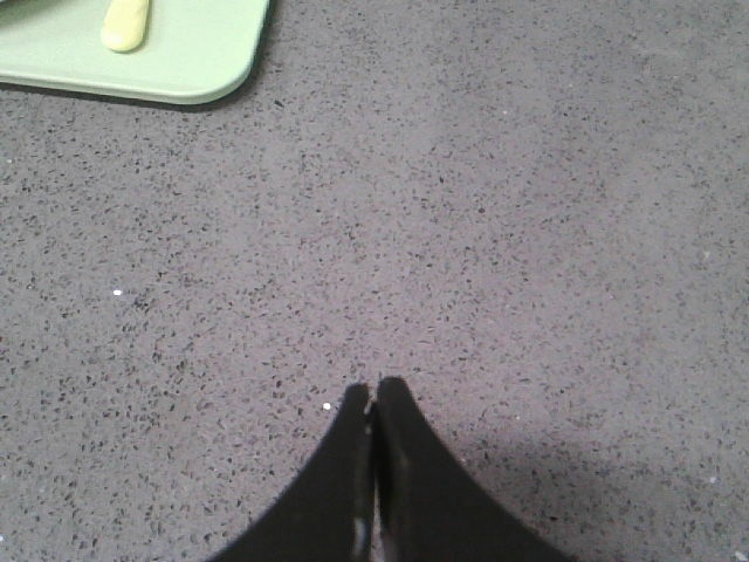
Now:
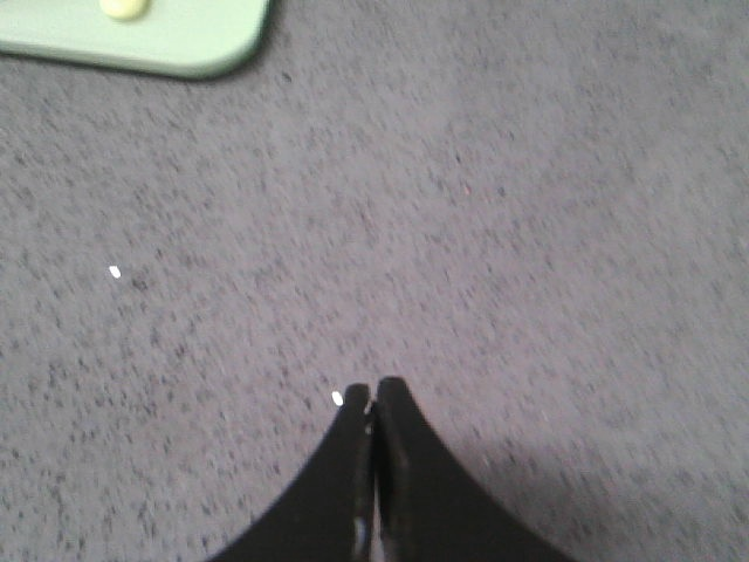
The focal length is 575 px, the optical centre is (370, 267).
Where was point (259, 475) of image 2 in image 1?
[256, 479]
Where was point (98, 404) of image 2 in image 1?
[105, 416]
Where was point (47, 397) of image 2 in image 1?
[57, 410]
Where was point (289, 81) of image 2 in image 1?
[282, 108]
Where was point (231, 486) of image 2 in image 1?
[230, 488]
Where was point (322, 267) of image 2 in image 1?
[312, 284]
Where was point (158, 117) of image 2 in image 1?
[158, 145]
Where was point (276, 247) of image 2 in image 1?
[270, 266]
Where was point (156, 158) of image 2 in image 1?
[157, 184]
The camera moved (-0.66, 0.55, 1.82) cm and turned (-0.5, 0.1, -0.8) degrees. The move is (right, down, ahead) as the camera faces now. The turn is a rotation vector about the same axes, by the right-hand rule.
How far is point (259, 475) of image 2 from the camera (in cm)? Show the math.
In image 1: (256, 479)
Lens distortion: small
Without the rotation = (256, 479) rotated by (0.5, -0.1, 0.8) degrees = (252, 472)
Shift in x = 252 - 259 = -7 px, too small to triangulate
Depth by eye ~ 20.2 cm
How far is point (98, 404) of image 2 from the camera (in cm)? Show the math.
In image 1: (105, 416)
Lens distortion: small
Without the rotation = (105, 416) rotated by (0.5, -0.1, 0.8) degrees = (102, 407)
Shift in x = 102 - 98 = 4 px, too small to triangulate
Depth by eye ~ 21.1 cm
